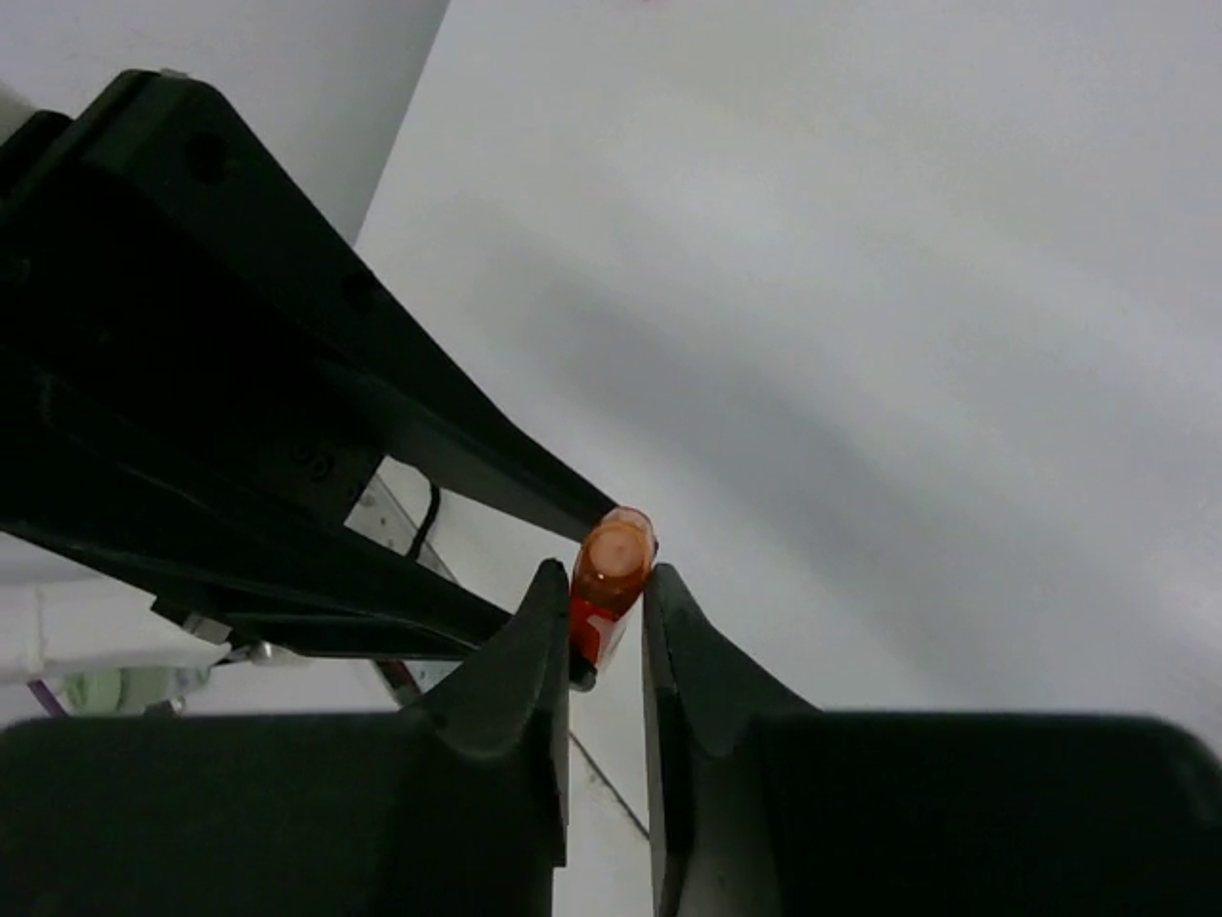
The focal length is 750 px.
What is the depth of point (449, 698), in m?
0.082
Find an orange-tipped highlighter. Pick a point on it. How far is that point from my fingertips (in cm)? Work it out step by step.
Where the fingertips would meet: pixel (610, 577), depth ~ 14.9 cm
Orange-tipped highlighter: pixel (617, 553), depth ~ 13.3 cm
Forward = object depth - fingertip depth = 13.3 - 14.9 = -1.6 cm
Right of the fingertips ~ 0.1 cm
Down from the fingertips ~ -0.7 cm
Total distance = sqrt(forward**2 + right**2 + down**2) = sqrt((-1.6)**2 + 0.1**2 + (-0.7)**2) = 1.7 cm
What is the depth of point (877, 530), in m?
0.382
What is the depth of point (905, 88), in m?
0.382
